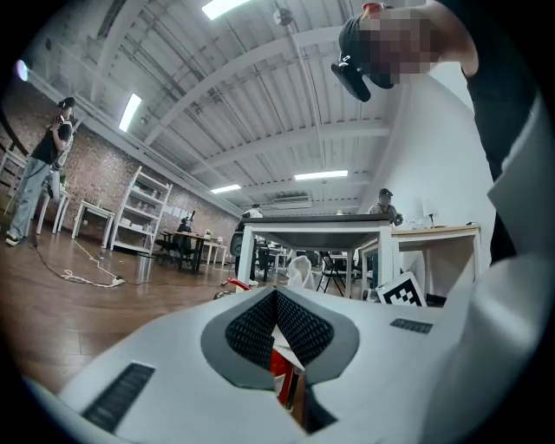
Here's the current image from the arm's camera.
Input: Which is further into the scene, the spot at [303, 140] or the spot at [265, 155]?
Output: The spot at [265, 155].
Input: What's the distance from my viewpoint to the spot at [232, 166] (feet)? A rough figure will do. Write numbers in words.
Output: Twelve feet.
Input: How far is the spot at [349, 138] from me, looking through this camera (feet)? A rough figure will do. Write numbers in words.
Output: Seven feet.
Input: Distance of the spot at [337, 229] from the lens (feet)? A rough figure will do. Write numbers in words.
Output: Two feet.
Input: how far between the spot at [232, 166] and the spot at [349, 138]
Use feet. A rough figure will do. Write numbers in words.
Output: Ten feet.
